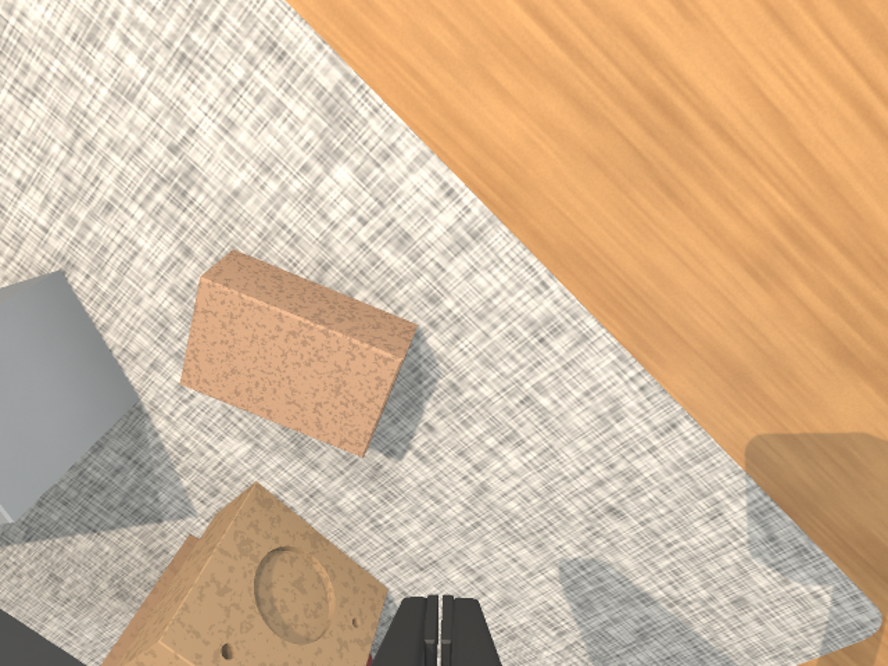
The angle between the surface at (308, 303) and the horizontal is 90 deg.
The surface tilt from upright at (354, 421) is 90 deg.
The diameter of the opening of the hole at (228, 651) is 0.6 centimetres.
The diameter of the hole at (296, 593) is 3.9 centimetres.
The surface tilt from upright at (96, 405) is 0 deg.
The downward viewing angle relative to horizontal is 60 deg.
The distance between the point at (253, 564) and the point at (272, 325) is 10.5 centimetres.
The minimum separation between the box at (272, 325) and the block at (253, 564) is 5.7 centimetres.
